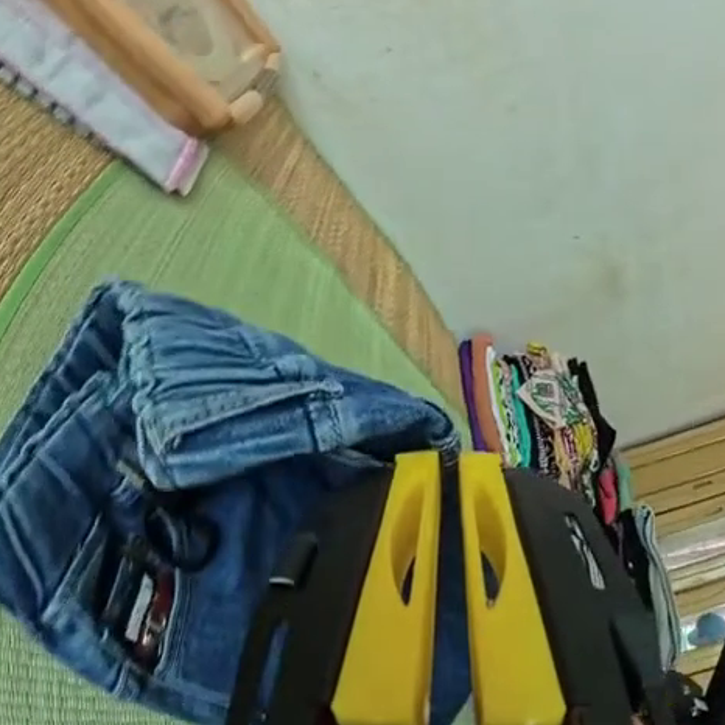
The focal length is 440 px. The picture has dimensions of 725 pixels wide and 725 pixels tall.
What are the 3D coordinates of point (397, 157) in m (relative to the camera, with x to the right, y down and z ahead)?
(0.064, -0.472, 0.978)

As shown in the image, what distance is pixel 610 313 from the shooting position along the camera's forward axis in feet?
4.218

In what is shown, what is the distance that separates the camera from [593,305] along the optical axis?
1269 mm

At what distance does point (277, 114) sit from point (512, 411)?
3.059ft

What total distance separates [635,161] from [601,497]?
95.3 cm

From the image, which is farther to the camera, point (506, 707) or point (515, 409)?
point (515, 409)

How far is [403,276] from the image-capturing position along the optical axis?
3.718 ft

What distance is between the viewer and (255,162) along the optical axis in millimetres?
740

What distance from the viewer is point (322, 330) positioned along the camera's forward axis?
0.727 metres

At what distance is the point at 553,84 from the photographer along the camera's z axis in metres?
0.805

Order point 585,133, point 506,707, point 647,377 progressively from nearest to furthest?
point 506,707, point 585,133, point 647,377

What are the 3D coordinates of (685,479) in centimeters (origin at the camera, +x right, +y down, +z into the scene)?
(148.6, 48.1, 162.0)

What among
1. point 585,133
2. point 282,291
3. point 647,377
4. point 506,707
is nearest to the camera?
point 506,707

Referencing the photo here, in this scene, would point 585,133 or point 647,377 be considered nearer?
point 585,133

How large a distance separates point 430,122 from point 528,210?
336 mm

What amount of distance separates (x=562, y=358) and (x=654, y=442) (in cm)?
111.3

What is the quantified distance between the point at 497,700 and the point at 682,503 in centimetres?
216.3

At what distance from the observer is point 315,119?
36.12 inches

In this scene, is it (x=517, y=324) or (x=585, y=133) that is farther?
(x=517, y=324)

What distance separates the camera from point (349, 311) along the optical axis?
2.706 ft

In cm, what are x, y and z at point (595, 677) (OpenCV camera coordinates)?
(3.6, 4.9, 5.1)

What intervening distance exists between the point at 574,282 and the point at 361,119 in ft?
2.451

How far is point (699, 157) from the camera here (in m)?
0.851
